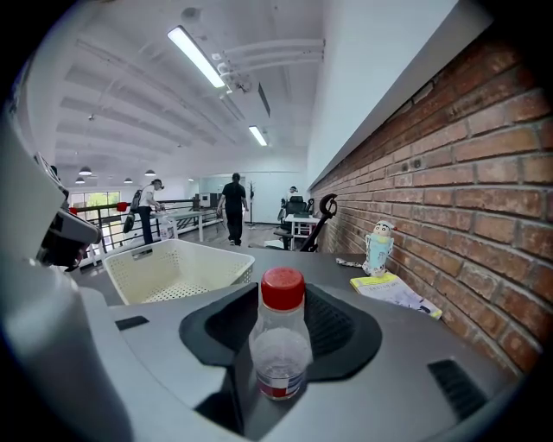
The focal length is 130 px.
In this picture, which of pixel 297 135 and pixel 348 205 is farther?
pixel 297 135

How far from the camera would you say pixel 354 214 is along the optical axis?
896 millimetres

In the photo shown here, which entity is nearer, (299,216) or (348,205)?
(348,205)

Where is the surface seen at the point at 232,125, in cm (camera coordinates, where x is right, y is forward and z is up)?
(-150.3, 366.7, 320.9)

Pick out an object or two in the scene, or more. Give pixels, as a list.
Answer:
- red-capped bottle [281,341]

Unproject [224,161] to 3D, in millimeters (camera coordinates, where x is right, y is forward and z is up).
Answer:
(-2274, 5023, 2559)

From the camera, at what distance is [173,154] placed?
421.5cm

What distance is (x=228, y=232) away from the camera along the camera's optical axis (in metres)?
4.051

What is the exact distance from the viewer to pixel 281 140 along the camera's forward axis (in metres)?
4.285

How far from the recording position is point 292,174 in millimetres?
4903

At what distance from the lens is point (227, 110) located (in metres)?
2.840

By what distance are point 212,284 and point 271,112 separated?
3.707 metres

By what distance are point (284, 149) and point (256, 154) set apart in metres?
1.165

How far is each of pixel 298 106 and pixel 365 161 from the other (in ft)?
9.029

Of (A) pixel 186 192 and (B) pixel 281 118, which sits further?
(A) pixel 186 192

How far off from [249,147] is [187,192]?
10.572ft

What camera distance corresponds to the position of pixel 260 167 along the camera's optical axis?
16.328 feet

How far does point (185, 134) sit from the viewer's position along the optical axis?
12.683 ft
